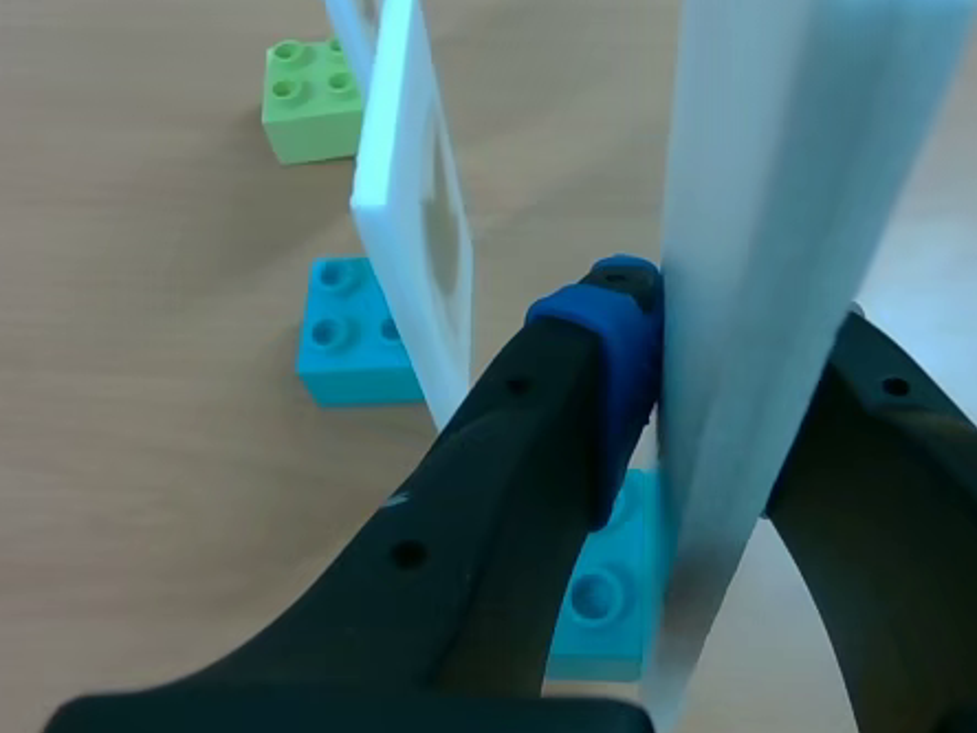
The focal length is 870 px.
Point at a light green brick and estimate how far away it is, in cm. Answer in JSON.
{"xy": [311, 102], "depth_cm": 23.9}
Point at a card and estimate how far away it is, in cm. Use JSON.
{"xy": [806, 133], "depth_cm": 5.2}
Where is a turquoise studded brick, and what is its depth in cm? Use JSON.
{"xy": [619, 582], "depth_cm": 15.4}
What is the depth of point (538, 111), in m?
0.27
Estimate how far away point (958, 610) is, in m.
0.07
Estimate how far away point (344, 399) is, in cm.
20.7
